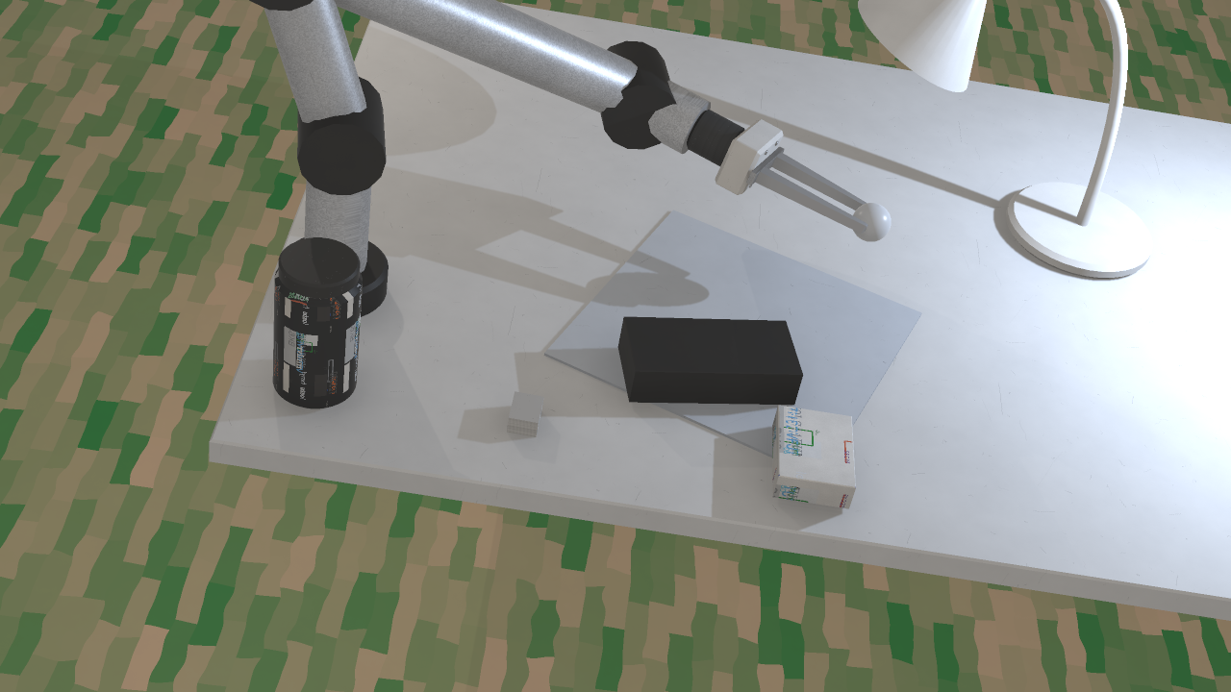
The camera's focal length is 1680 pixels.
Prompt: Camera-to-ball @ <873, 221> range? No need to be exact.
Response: 159 centimetres.

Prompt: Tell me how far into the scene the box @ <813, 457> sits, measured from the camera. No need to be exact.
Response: 146 centimetres.

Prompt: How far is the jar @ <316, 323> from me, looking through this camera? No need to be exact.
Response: 138 centimetres.

